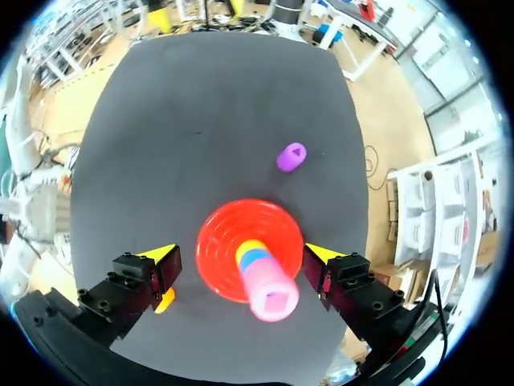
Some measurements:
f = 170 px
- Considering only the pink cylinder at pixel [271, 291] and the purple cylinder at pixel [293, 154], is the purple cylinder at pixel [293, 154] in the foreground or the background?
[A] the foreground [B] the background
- [B] the background
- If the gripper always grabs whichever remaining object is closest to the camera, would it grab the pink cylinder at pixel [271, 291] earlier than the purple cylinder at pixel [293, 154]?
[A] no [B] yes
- [B] yes
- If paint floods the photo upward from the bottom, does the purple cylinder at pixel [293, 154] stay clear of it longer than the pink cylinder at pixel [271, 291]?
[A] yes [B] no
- [A] yes
